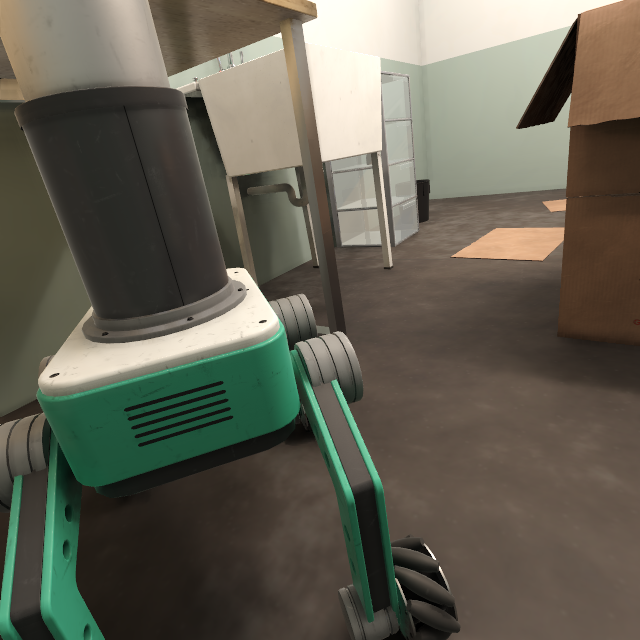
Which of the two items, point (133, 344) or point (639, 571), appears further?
point (639, 571)

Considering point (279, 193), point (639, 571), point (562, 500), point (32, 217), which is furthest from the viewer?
point (279, 193)

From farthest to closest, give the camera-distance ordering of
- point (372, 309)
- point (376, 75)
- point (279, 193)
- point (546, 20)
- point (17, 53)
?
1. point (546, 20)
2. point (279, 193)
3. point (376, 75)
4. point (372, 309)
5. point (17, 53)

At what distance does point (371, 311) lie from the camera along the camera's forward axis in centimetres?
147.2

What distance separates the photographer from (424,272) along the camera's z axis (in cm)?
179.8

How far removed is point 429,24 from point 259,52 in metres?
2.164

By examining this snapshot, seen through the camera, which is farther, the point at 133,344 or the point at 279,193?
the point at 279,193

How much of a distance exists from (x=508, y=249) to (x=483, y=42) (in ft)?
7.326

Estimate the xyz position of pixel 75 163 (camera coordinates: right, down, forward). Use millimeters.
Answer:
(-226, -144, 376)

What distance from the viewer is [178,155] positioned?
417 mm

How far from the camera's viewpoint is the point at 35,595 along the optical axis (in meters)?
0.329

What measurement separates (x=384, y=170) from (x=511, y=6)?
1.989 meters

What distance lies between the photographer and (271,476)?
0.777 m

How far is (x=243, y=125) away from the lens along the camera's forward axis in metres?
1.445

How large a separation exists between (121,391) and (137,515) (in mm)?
495

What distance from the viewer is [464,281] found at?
1.610m

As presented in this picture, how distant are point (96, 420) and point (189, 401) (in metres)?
0.081

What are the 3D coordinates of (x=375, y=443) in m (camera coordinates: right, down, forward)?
(0.111, 0.247, 0.817)

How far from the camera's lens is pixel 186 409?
39.0 centimetres

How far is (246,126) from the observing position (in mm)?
1440

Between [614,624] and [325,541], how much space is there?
0.366 m

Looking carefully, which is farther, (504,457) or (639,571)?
(504,457)

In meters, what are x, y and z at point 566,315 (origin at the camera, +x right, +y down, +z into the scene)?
(0.642, -0.012, 1.062)
